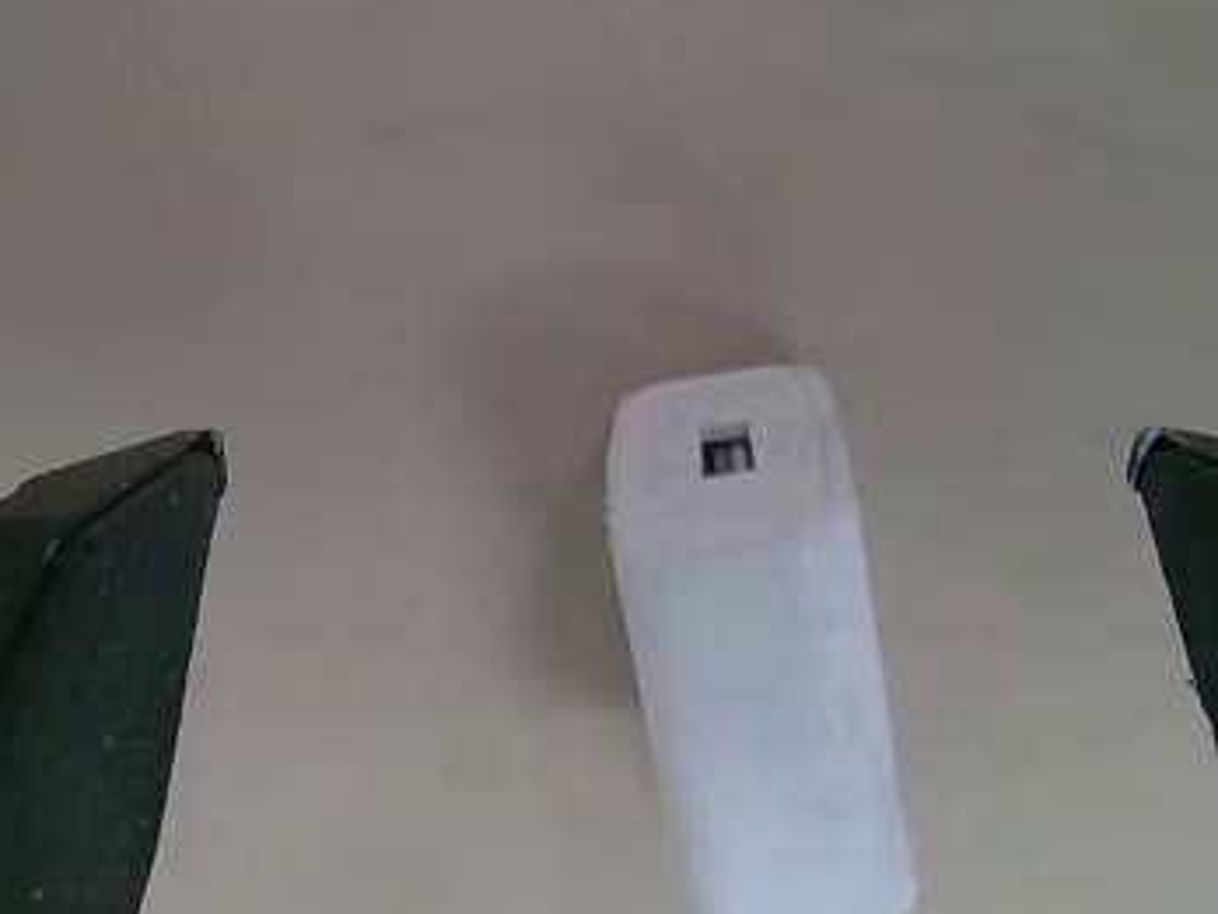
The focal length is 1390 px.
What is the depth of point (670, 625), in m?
0.12
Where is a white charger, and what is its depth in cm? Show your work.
Location: (736, 530)
Edge pixels: (643, 691), (881, 651)
Apparent size = √((881 − 643)² + (691 − 651)²) = 241 px
Actual size ≈ 2.2 cm
Depth = focal length × actual size ÷ apparent size = 1390 × 2.2 ÷ 241 = 12.7 cm
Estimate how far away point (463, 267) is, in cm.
14.3
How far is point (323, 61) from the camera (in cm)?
13.5
